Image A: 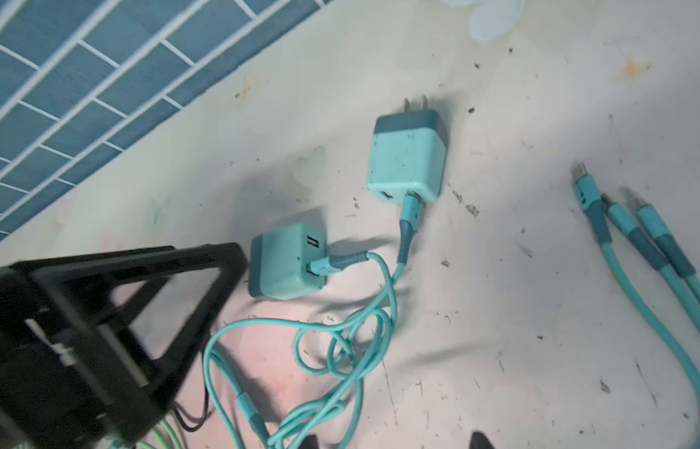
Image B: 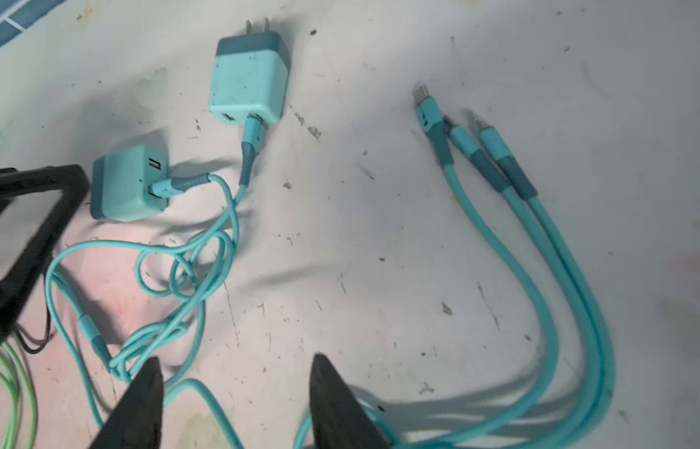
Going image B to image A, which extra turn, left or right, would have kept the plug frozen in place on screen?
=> right
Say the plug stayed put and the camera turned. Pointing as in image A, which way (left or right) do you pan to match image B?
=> right
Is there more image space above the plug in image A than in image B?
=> yes
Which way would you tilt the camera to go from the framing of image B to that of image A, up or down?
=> up
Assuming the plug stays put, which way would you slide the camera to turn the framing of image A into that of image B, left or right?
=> right
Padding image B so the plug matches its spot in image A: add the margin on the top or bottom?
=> top
